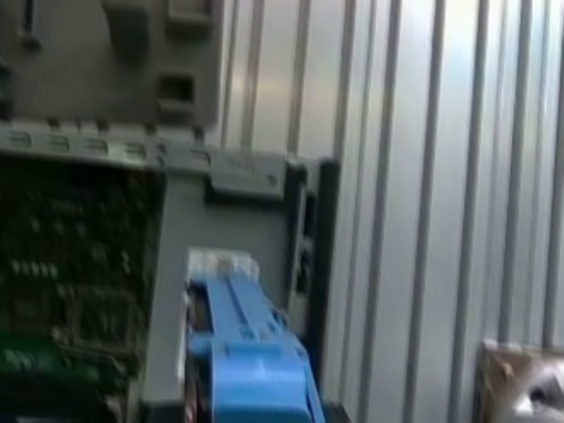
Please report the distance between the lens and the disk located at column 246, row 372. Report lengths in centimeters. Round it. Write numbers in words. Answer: thirteen centimetres
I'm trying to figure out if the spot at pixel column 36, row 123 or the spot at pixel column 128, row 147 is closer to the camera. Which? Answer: the spot at pixel column 128, row 147
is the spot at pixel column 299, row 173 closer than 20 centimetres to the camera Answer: no
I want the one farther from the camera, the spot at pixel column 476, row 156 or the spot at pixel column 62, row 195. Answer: the spot at pixel column 476, row 156
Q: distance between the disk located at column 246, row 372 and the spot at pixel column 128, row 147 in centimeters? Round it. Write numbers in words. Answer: twenty-seven centimetres
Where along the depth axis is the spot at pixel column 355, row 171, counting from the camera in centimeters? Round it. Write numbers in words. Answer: fifty-nine centimetres
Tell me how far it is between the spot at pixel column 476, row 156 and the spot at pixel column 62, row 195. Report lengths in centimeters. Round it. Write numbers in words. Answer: thirty-six centimetres
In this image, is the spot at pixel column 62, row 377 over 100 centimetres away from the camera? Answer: no
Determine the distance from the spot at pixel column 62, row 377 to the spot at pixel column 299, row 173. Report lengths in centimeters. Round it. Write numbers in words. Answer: twenty-six centimetres
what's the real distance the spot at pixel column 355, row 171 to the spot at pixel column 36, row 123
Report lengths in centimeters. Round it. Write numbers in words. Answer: twenty-seven centimetres
